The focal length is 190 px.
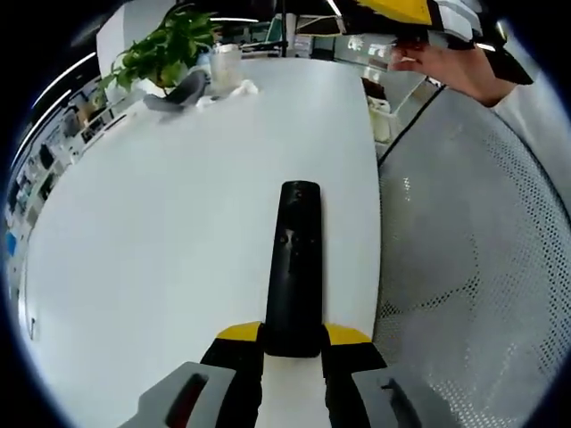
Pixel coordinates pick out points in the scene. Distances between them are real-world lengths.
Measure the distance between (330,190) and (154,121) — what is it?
1.550 ft

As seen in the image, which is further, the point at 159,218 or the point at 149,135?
the point at 149,135

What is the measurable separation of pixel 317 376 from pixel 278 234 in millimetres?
110

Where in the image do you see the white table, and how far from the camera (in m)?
[178, 223], 0.170 m

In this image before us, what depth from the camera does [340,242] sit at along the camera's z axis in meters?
0.16

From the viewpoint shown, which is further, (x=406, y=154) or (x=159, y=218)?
(x=406, y=154)

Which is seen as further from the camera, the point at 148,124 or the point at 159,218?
the point at 148,124

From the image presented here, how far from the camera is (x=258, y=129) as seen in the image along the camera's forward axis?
0.26 meters

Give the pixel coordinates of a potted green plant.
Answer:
(165, 49)

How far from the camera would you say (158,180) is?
0.671 feet

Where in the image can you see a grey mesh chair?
[473,267]

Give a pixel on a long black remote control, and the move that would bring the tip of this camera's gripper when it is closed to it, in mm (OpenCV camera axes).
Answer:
(293, 267), offset (2, -24, -5)

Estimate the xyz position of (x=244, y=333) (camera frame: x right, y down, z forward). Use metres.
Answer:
(-0.026, 0.056, 0.085)

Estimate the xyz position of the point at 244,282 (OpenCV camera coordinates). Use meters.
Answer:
(-0.040, 0.044, 0.142)

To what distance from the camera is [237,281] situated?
0.467 feet

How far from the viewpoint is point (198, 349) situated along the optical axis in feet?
0.36

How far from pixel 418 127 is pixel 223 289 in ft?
0.95

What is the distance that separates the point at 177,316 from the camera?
12.2cm

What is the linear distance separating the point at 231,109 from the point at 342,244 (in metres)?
0.34

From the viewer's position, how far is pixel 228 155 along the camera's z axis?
0.747 feet

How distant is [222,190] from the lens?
0.19 metres
